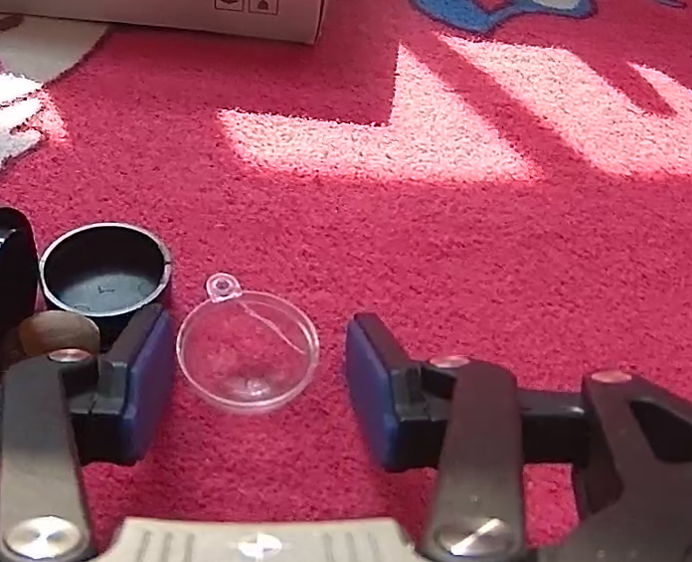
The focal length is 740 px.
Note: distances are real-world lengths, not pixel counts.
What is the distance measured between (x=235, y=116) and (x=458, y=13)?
136 mm

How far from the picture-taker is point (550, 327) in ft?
0.614

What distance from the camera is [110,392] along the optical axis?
97 mm

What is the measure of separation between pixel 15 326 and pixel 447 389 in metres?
0.102

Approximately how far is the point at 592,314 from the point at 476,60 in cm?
14.2

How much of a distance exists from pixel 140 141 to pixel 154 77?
43 mm

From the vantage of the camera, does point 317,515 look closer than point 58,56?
Yes

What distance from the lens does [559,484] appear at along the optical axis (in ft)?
0.483

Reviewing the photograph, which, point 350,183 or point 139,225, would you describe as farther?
point 350,183

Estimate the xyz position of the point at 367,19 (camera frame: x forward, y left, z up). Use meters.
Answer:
(0.314, -0.011, 0.115)

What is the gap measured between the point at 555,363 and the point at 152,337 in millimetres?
104

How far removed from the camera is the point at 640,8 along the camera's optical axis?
1.150 ft

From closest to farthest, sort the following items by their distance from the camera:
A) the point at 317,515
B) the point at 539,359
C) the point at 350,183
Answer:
1. the point at 317,515
2. the point at 539,359
3. the point at 350,183

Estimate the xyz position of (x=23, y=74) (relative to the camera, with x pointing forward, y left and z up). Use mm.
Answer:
(253, 122, 76)

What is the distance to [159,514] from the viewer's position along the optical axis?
0.460 ft

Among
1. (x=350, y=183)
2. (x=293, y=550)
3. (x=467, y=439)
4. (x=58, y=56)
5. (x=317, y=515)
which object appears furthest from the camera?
(x=58, y=56)

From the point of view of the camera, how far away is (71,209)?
0.670 feet

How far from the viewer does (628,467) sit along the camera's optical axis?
2.87 inches

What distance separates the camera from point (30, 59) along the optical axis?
260 millimetres

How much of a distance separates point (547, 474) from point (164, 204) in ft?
0.428

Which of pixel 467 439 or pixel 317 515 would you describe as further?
pixel 317 515

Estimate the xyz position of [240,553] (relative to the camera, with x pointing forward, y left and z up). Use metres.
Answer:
(0.060, 0.008, -0.024)

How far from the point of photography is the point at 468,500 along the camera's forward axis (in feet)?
0.231
